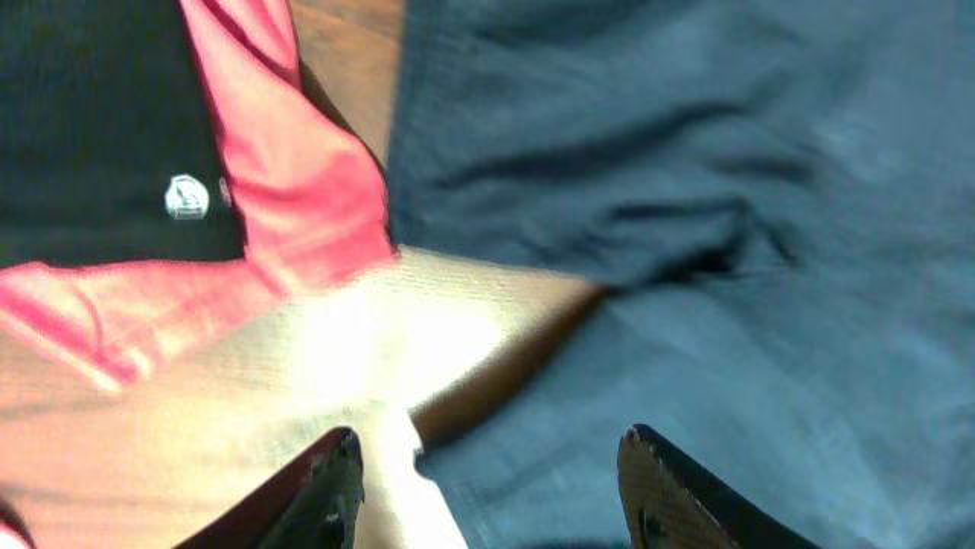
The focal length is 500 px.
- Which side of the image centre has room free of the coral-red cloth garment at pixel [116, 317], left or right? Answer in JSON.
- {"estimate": "right"}
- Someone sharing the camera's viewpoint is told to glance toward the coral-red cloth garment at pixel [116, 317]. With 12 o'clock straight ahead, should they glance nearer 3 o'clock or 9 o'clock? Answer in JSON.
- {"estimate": "9 o'clock"}
